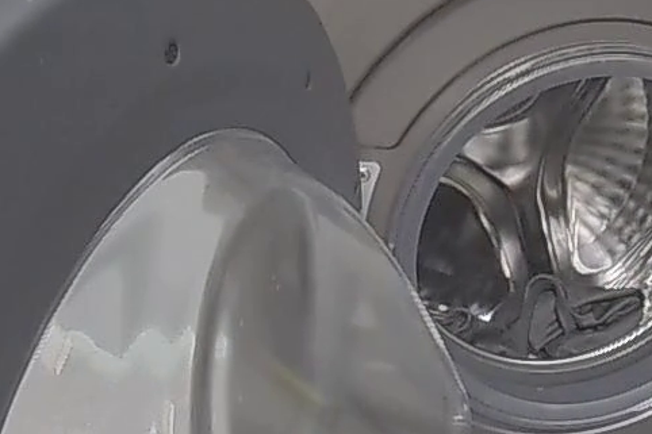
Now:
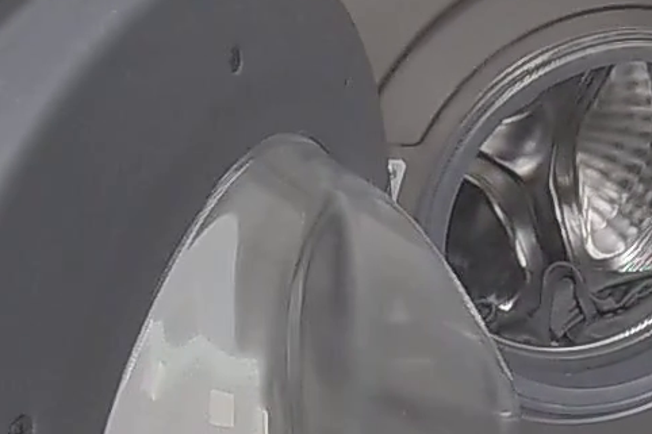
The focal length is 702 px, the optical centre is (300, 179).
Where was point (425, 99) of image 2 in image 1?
[402, 102]
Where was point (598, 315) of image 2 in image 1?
[577, 330]
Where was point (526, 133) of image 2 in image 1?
[517, 142]
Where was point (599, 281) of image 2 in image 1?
[582, 296]
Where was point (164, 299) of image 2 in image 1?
[80, 285]
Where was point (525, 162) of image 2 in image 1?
[513, 172]
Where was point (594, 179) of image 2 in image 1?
[585, 192]
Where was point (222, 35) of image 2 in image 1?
[158, 26]
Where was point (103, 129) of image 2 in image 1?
[13, 112]
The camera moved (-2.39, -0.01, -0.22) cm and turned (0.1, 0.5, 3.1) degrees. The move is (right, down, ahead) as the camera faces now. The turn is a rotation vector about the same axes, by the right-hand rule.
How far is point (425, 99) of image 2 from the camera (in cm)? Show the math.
Match in image 1: (402, 102)
Lens distortion: small
Corrected for the turn = (402, 102) rotated by (-0.1, -0.5, -3.1) degrees = (391, 98)
Shift in x = 391 - 425 = -34 px
Pixels from centre = 391 - 300 = 91 px
Depth = (focal length · move right - pixels from centre · move ahead) / shift = (702 · (-2.39) - 91 · (-0.22)) / (-34) = (-1677.78 - (-20.02)) / (-34) = -1657.76 / (-34) = 48.8 cm
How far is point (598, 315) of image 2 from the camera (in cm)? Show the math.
Match in image 1: (577, 330)
Lens distortion: too large to triangulate
Depth ≈ 73.0 cm
